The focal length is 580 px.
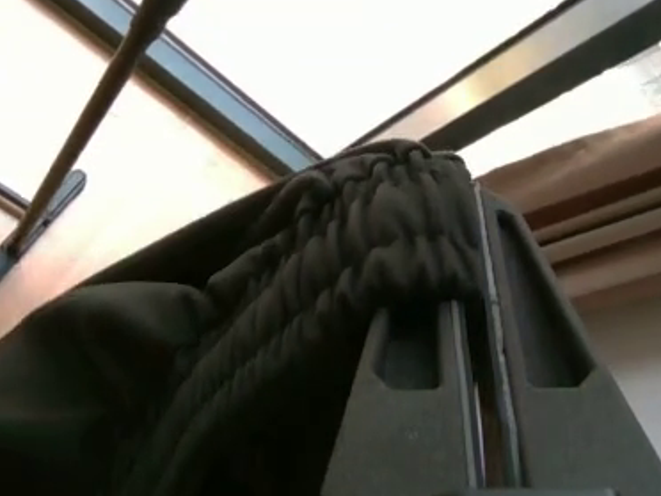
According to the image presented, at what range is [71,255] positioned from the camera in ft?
3.859

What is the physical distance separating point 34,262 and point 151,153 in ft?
1.082

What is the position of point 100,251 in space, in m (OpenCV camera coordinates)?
(-0.446, 0.007, 1.206)

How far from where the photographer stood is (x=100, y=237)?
1.212 metres

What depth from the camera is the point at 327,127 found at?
1551 millimetres

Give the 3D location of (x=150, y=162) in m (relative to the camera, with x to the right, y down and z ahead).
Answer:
(-0.384, -0.185, 1.309)

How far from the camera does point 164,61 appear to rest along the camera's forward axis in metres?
1.370

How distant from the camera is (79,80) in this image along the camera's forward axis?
1.271m

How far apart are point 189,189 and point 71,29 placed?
1.337 feet

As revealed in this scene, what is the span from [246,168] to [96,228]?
0.379m

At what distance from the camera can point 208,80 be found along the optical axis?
1426 mm

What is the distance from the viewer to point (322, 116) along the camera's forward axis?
1527mm

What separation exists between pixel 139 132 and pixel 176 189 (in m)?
0.144

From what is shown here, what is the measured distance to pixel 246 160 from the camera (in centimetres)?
145.0

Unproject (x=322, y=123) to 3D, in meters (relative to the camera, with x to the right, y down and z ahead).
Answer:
(-0.017, -0.333, 1.552)

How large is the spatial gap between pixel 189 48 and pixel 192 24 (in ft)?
0.212

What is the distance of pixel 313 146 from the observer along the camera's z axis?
5.222 feet
